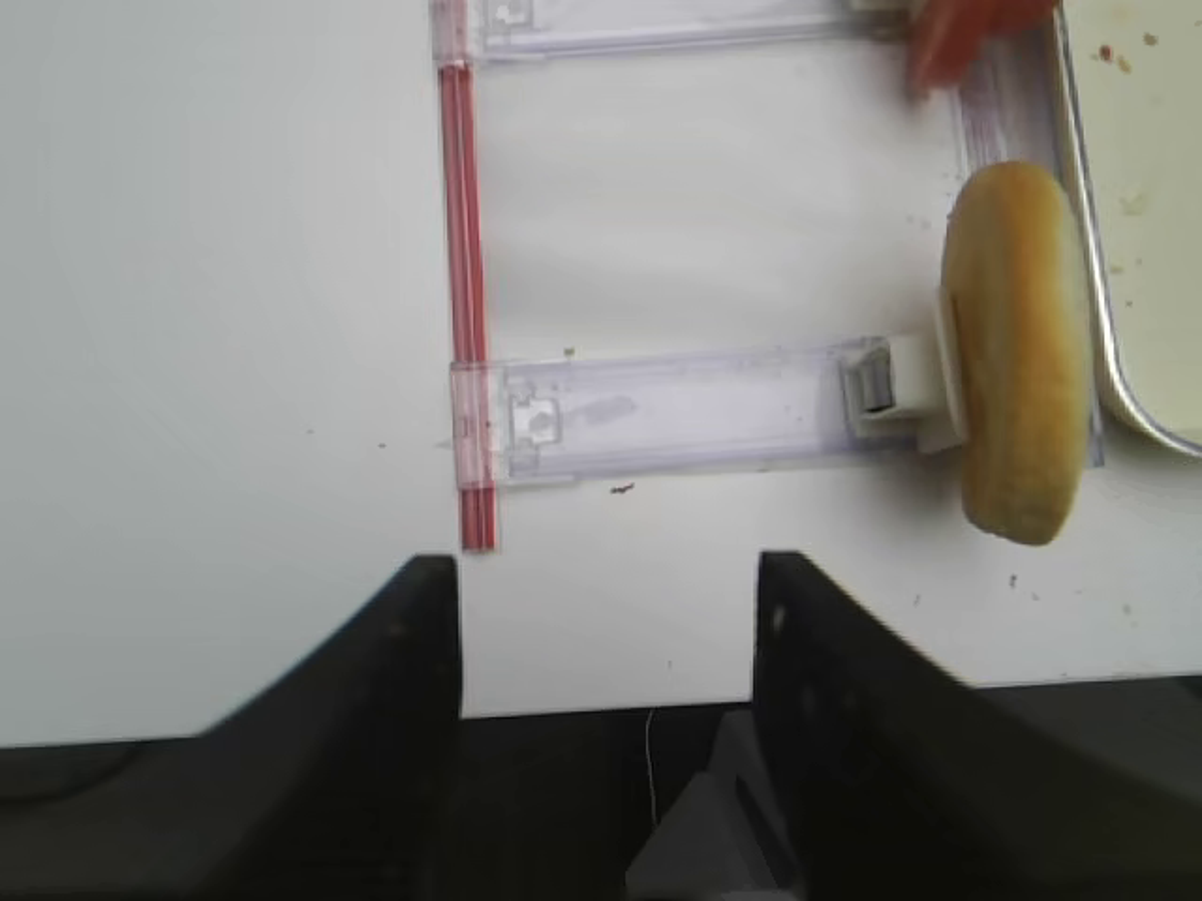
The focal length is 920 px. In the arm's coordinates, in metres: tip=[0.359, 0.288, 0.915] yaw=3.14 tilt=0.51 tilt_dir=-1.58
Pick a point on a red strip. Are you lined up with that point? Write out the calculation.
Red strip: at (477, 502)
Going straight down, the gripper lands at: (600, 572)
Gap right in the picture ≈ -0.038 m
Gap up in the picture ≈ 0.021 m
Picture right, in the arm's axes = (cos(yaw), sin(yaw)) = (cos(3.14), sin(3.14)) = (-1.000, 0.002)
Picture up, in the arm's axes = (-sin(yaw), cos(yaw)) = (-0.002, -1.000)
Move = gap right × picture right + gap up × picture up = -0.038 × (-1.000, 0.002) + 0.021 × (-0.002, -1.000) = (0.038, -0.021) m
Target = tip + move = (0.359, 0.288) + (0.038, -0.021) = (0.397, 0.267) m
Distance to move = √(0.038² + (-0.021)²) = 0.043 m
Lined up (within 0.02 m)? 0.043 ≥ 0.02, so no
